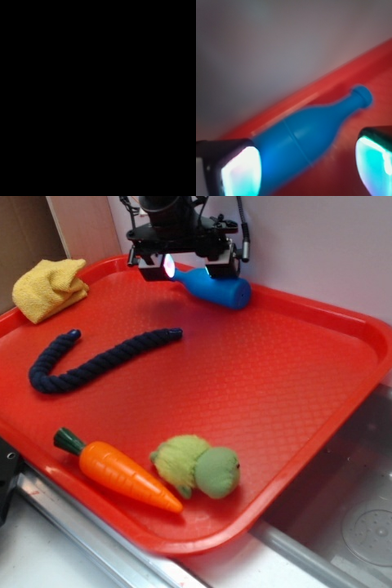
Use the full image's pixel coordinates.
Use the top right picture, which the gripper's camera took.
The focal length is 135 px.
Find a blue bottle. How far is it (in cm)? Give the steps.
Position in the image: (307, 135)
Edge pixels: (261, 165), (372, 95)
Apparent span = sqrt((372 - 261)**2 + (165 - 95)**2) = 131 px
Actual span ~ 7.7 cm
Depth = focal length * actual span / apparent span = 135 * 7.7 / 131 = 7.9 cm
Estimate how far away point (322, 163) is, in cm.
8.9
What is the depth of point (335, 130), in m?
0.081
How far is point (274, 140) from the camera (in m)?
0.073
